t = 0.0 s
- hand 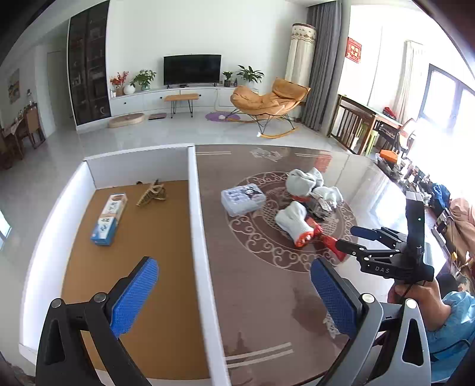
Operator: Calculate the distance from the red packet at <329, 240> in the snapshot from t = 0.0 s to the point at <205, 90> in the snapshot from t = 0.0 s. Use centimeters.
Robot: 270.2
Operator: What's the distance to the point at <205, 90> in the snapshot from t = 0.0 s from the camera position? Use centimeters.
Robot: 229.1
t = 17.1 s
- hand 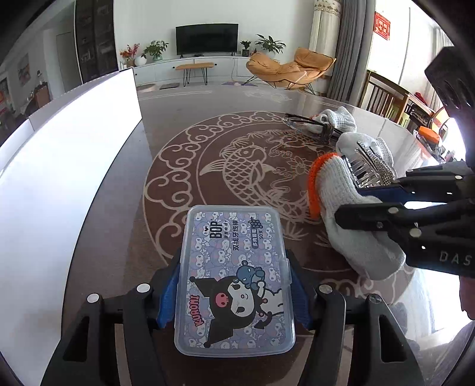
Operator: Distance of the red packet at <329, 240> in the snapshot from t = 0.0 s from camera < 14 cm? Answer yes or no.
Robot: no
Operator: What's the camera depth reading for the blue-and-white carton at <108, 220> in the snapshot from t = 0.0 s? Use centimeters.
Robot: 33.4
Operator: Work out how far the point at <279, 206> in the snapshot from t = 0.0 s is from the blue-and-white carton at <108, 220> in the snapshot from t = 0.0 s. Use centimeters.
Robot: 40.5
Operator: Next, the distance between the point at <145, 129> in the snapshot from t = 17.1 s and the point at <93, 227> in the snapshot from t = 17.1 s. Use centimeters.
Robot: 17.4
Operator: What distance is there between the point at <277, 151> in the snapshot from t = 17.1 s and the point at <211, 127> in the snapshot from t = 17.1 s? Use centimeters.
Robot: 10.0
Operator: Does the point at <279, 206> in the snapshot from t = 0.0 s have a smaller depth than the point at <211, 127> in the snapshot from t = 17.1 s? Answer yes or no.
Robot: no
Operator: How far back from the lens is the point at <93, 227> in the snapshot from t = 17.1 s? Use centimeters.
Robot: 13.3
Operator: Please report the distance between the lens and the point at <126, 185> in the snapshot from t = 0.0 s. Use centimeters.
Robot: 45.2
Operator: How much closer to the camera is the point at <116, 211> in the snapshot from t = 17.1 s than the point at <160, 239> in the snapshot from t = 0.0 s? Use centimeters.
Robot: 20.0
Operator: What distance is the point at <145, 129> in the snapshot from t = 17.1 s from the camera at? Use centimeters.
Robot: 24.0
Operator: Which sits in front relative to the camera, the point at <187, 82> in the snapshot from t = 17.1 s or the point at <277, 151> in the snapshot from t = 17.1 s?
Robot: point at <277, 151> in the snapshot from t = 17.1 s
